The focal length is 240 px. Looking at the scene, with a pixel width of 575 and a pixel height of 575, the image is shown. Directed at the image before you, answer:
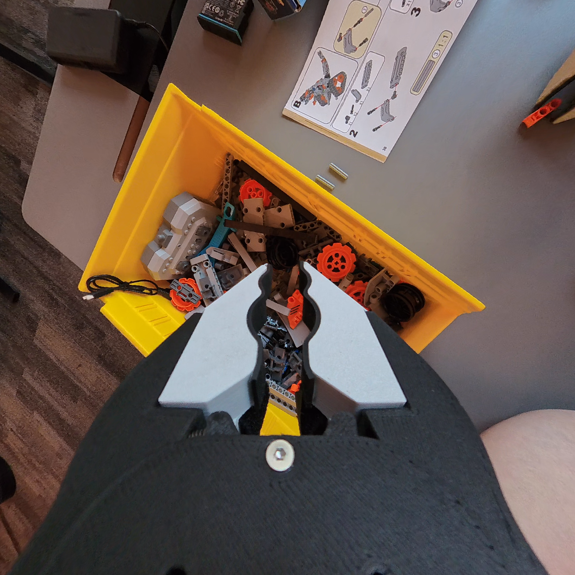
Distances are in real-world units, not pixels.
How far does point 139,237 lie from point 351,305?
250mm

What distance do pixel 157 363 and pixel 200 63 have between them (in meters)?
0.365

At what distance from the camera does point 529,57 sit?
0.666 ft

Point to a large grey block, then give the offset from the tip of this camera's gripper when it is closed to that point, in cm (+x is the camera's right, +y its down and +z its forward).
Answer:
(177, 233), offset (-11.6, -4.3, 10.2)

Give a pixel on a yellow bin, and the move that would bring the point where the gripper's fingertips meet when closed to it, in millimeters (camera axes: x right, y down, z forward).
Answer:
(161, 193), offset (-126, -81, 90)

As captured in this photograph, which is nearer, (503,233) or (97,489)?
(97,489)

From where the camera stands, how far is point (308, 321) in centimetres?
10.9

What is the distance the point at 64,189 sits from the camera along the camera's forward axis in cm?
37.7

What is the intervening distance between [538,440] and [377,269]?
0.611 feet

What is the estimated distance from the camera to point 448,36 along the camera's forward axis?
0.209m

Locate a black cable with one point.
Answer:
(121, 284)

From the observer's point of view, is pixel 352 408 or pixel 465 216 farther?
pixel 465 216

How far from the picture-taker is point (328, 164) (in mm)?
261

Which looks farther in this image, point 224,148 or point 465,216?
point 224,148

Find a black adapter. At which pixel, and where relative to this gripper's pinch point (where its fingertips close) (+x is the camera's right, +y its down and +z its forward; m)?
(224,22), offset (-0.068, -0.273, 0.108)

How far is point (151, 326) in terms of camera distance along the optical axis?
10.09 inches

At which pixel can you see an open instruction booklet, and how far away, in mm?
(373, 78), 235 mm

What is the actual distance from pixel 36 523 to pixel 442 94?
3211 mm

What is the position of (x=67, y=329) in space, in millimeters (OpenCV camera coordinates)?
(-1343, 255, 1472)

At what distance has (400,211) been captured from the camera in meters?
0.245

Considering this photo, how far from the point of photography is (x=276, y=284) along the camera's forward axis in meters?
0.284

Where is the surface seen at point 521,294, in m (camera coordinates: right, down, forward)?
(0.217, 0.007, 0.224)

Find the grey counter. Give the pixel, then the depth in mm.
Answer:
[466,249], 233 mm
